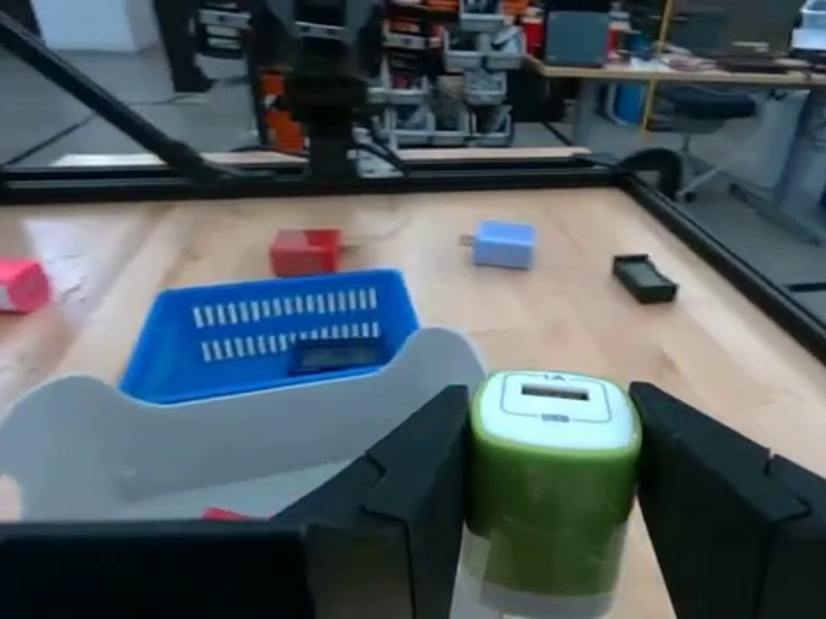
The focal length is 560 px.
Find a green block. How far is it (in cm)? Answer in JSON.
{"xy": [549, 464], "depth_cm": 8.3}
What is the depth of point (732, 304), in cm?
46.8
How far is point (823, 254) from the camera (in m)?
2.54
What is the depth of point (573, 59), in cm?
209.1
